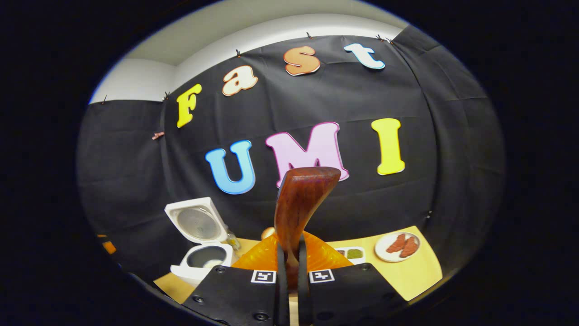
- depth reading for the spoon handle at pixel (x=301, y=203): 8.4 centimetres
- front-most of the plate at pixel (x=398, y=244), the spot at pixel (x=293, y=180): the spot at pixel (x=293, y=180)
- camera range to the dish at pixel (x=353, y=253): 45.7 centimetres
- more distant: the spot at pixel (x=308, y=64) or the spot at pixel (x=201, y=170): the spot at pixel (x=201, y=170)
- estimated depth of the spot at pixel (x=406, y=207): 59.5 centimetres
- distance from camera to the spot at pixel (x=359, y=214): 66.2 centimetres
